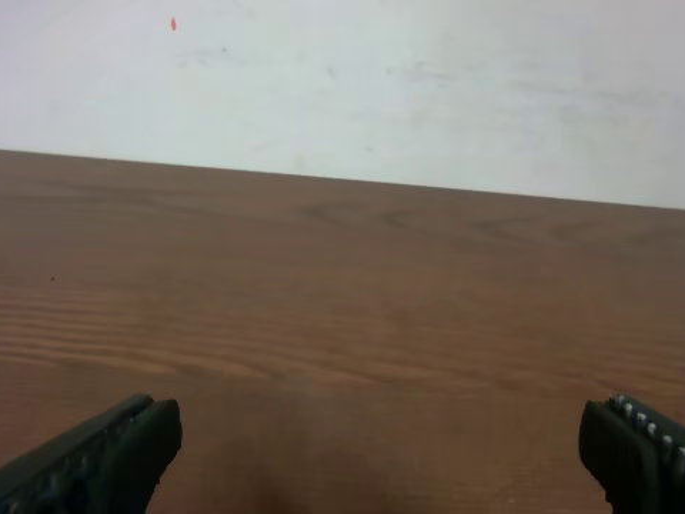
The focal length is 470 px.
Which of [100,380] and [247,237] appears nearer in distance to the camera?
[100,380]

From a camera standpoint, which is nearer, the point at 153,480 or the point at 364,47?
the point at 153,480

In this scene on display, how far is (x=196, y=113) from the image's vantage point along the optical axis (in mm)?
581

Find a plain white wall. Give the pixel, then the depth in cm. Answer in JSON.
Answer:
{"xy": [381, 86], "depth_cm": 55.2}

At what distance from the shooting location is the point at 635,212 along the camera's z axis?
1.933 ft

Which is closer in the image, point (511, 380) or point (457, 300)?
point (511, 380)

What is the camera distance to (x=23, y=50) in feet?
1.820

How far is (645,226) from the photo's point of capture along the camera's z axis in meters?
0.557

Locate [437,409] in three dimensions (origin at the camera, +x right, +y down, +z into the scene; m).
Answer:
(0.063, 0.100, 0.301)

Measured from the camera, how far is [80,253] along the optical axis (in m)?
0.432

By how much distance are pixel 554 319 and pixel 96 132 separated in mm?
571

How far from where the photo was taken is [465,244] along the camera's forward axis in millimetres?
485

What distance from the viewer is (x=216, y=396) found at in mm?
304

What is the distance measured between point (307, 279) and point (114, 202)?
0.808 feet

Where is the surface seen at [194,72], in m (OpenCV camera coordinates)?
(-0.171, -0.216, 0.556)

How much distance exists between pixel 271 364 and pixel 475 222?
1.024 ft

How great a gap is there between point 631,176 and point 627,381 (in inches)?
15.03

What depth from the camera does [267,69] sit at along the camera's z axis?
54.9 cm
